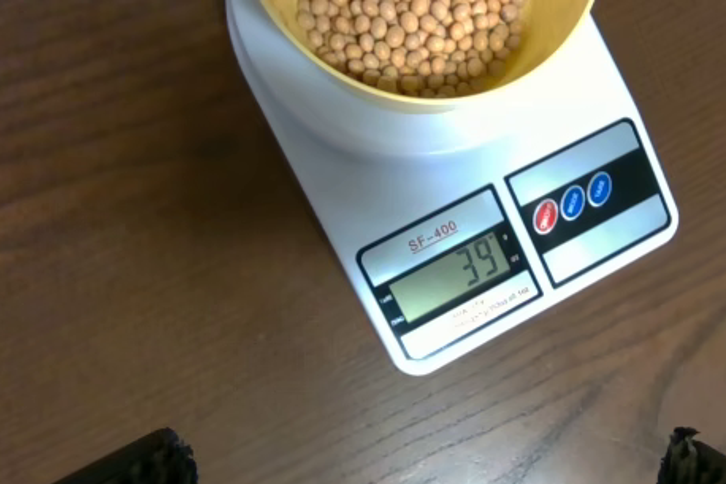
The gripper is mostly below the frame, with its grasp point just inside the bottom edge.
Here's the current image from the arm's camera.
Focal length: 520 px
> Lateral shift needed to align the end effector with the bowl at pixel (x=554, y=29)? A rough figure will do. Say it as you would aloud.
Right: four centimetres
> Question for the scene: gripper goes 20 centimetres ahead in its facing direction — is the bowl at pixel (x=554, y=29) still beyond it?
No
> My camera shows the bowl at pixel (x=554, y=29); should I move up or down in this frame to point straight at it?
Up
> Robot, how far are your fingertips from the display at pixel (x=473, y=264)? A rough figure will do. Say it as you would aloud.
Fourteen centimetres
